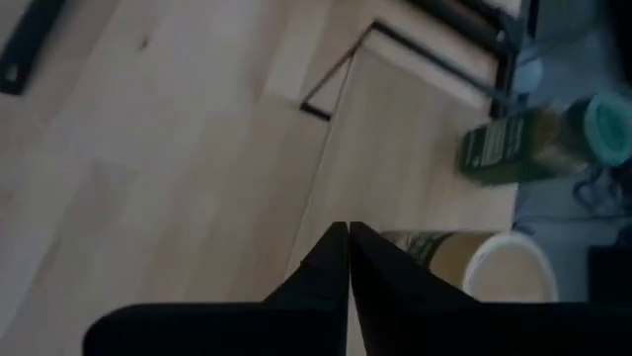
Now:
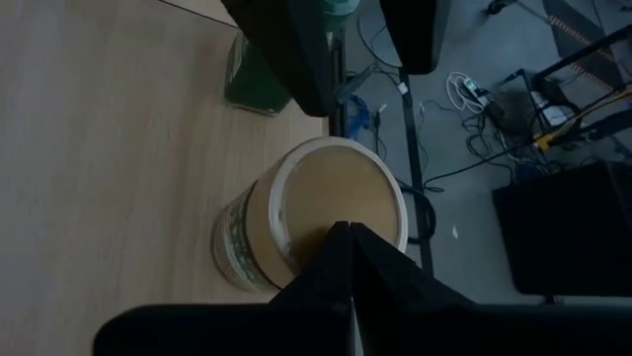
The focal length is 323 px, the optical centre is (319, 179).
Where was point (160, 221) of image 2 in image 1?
hidden
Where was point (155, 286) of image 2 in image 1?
hidden
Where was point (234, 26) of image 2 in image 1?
[467, 106]
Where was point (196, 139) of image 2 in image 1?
[432, 199]
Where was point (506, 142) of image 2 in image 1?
[622, 198]
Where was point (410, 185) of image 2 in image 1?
hidden
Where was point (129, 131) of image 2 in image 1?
[396, 186]
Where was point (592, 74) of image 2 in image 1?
out of view
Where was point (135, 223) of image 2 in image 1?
hidden
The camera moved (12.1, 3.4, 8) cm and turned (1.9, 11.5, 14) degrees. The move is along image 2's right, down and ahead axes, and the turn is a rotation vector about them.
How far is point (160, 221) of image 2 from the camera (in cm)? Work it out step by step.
Match in image 1: hidden, so can't triangulate
Depth ≈ 18.1 cm
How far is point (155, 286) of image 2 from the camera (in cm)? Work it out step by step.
Match in image 1: hidden, so can't triangulate
Depth ≈ 17.1 cm
